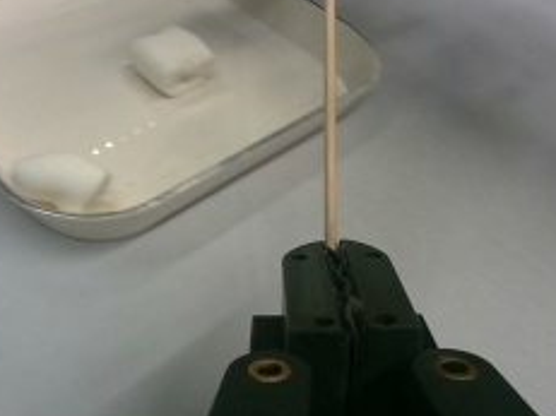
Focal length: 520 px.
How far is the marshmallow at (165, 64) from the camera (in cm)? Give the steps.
True span: about 2.4 cm
Edges: (149, 81), (193, 37)
Span in the image = sqrt((193 - 149)^2 + (81 - 37)^2) = 62 px
Distance from the camera = focal length * true span / span in the image = 520 * 2.4 / 62 = 20.1 cm
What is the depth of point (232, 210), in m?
0.172
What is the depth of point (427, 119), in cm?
21.9
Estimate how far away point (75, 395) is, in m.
0.130
